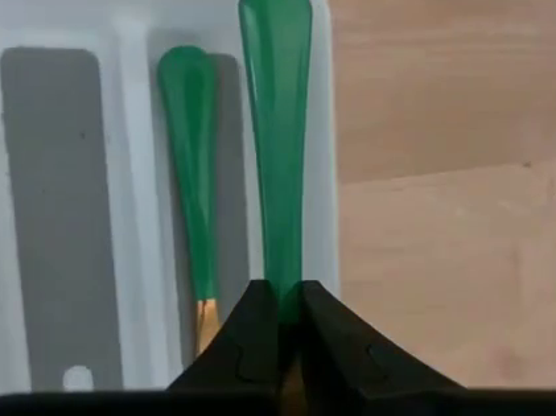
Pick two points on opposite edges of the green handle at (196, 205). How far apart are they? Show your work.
Physical size ~ 10.4 cm
Edges: (185, 46), (204, 299)
Apparent size = sqrt((204 - 185)**2 + (299 - 46)**2) = 254 px
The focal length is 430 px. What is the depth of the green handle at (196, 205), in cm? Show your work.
Depth = focal length * physical size / apparent size = 430 * 10.4 / 254 = 17.6 cm
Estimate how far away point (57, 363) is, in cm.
17.2
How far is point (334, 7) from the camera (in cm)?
20.1
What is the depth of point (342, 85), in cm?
20.6
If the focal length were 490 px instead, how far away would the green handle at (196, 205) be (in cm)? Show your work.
Depth = focal length * physical size / apparent size = 490 * 10.4 / 254 = 20.1 cm
